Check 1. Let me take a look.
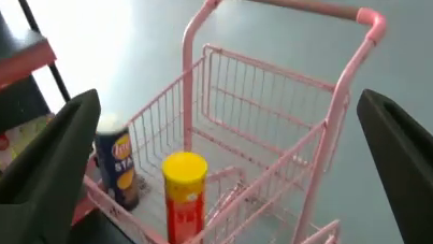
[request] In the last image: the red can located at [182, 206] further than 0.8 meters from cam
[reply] No
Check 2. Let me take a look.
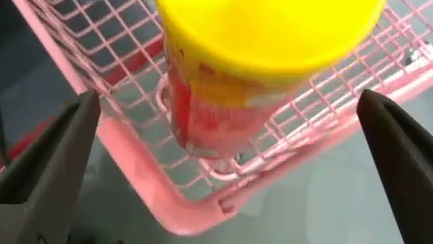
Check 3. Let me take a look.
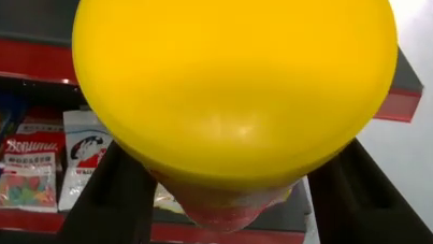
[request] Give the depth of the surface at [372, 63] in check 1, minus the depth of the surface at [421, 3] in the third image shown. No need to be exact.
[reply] -0.5 meters
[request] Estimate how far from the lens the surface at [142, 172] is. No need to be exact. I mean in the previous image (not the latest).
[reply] 0.2 meters
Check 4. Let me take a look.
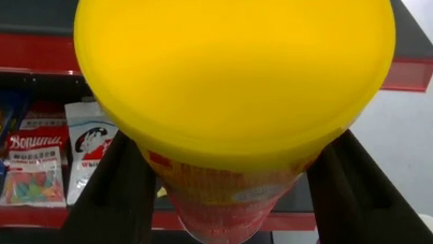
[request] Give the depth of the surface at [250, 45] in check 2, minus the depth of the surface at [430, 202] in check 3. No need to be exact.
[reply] -1.4 meters
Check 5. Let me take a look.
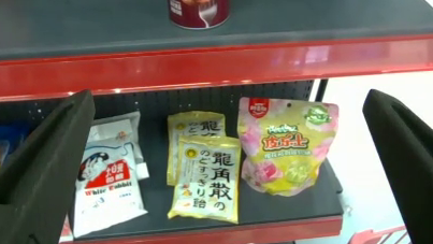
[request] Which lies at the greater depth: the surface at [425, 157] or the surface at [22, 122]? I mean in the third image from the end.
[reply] The surface at [425, 157]
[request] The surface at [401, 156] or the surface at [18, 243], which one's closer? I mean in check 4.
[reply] The surface at [18, 243]
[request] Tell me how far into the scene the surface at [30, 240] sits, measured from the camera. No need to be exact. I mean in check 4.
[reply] 1.0 meters
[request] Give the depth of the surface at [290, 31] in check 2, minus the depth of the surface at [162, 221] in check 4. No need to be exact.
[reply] -0.6 meters
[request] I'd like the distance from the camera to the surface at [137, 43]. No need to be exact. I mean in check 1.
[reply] 2.7 meters
